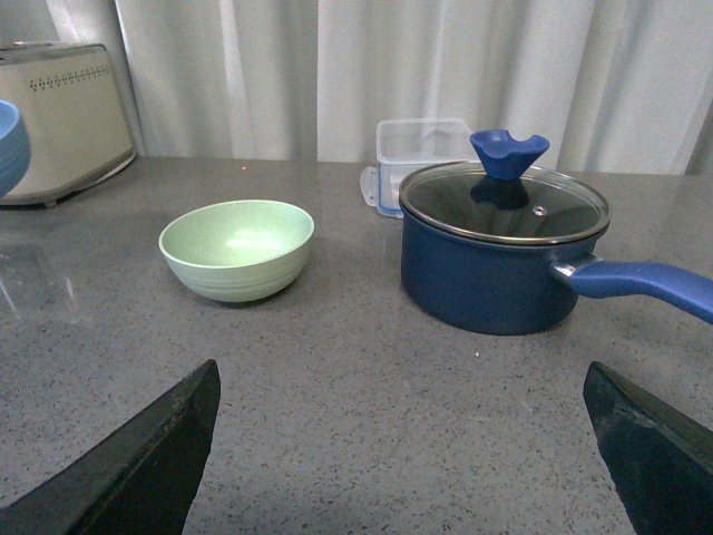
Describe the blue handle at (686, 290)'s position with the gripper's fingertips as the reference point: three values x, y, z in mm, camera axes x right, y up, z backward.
(173, 13, -141)

